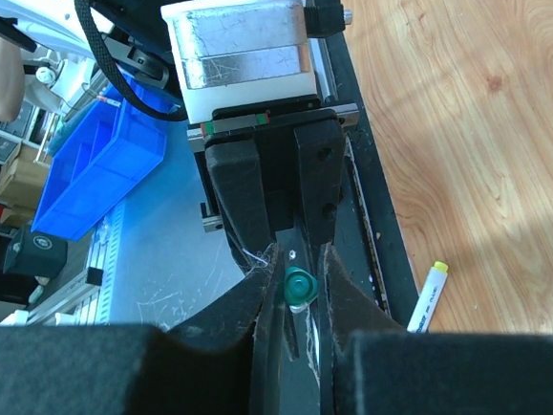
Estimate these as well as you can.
What's the distance from my viewpoint to the spot at (x=66, y=33)? 38.7 cm
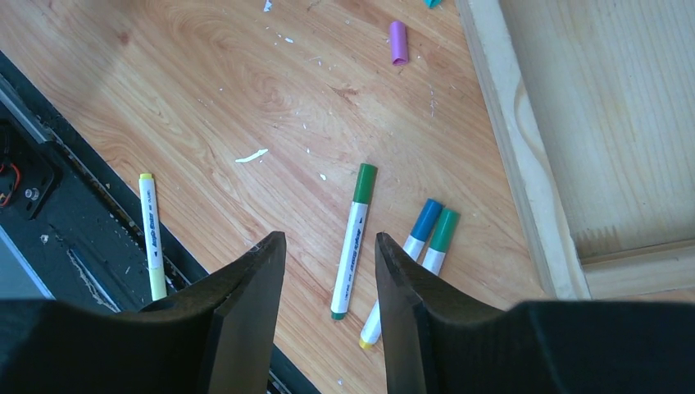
What's the distance from my viewpoint to the spot at (x=676, y=36)? 21.6 cm
